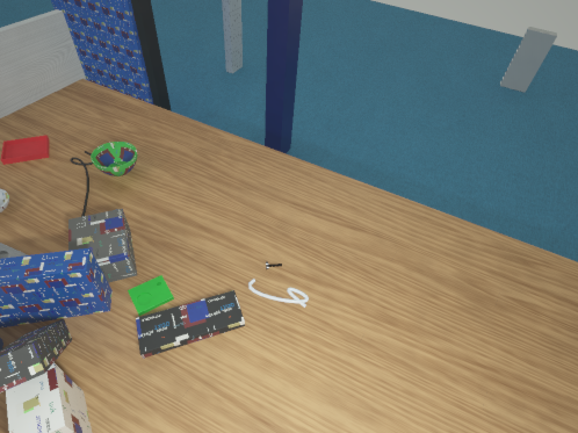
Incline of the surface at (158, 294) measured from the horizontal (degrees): 1 degree
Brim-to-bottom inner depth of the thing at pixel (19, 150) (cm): 1 centimetre
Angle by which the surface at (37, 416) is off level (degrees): 0 degrees
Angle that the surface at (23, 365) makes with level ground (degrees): 40 degrees
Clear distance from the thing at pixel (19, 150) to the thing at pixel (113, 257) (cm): 29 centimetres
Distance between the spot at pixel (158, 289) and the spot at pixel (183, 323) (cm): 9 centimetres
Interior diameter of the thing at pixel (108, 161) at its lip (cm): 9 centimetres
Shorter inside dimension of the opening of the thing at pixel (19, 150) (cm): 7 centimetres
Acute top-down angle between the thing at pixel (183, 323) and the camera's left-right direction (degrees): 21 degrees
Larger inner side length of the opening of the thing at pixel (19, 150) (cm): 9 centimetres
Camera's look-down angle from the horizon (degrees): 47 degrees
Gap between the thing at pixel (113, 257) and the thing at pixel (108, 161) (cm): 15 centimetres
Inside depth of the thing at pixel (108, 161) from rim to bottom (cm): 4 centimetres
